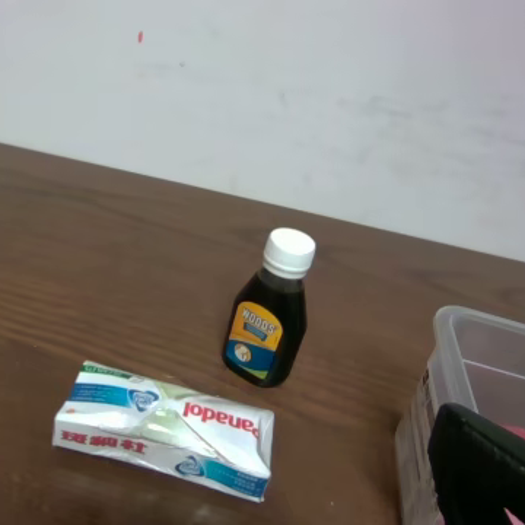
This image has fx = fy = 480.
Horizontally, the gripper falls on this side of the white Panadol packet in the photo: right
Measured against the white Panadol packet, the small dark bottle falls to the right in the image.
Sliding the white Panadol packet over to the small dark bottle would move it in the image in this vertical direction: up.
